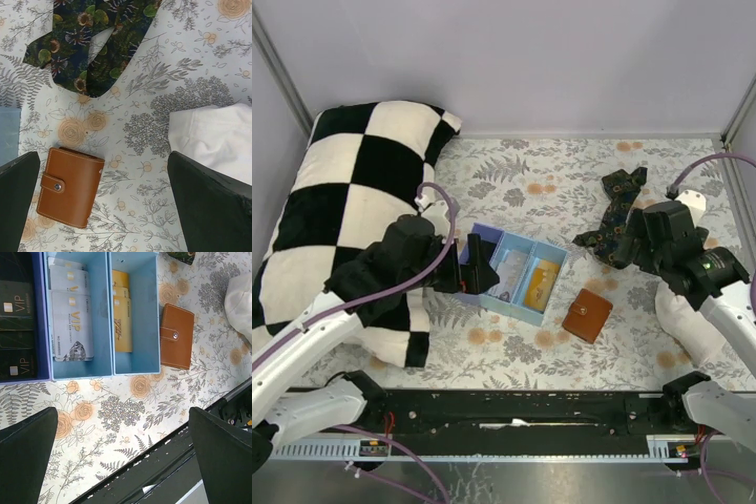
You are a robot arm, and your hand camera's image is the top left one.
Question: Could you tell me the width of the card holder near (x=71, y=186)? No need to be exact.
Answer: About 8cm, judging by the image.

